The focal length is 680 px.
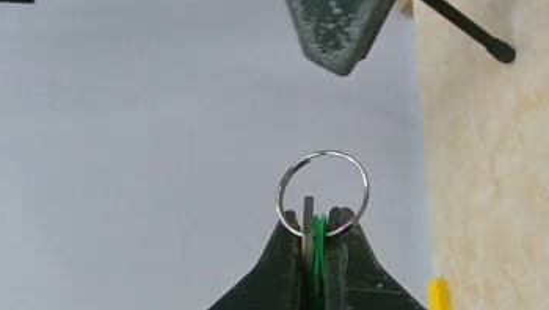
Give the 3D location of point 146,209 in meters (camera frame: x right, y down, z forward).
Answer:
(-0.139, 0.059, 0.761)

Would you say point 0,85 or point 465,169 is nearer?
point 465,169

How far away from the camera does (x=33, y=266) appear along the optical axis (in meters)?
0.723

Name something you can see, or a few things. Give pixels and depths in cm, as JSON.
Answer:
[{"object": "green-tagged key", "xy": [322, 277], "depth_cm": 10.7}]

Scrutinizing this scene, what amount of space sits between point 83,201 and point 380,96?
37.9 centimetres

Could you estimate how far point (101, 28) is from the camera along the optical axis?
81.0cm

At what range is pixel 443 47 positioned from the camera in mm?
777

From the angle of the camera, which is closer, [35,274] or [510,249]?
[510,249]

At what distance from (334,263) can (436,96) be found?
701mm

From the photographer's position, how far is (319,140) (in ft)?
2.709

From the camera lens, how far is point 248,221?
0.779 metres

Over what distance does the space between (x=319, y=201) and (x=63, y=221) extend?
0.933 feet

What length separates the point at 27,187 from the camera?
743 mm

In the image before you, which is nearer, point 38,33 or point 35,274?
point 35,274

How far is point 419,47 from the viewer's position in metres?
0.841

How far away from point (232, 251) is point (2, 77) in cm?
32.0

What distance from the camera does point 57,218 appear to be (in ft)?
2.430

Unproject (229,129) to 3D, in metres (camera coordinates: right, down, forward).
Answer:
(-0.051, -0.031, 0.807)
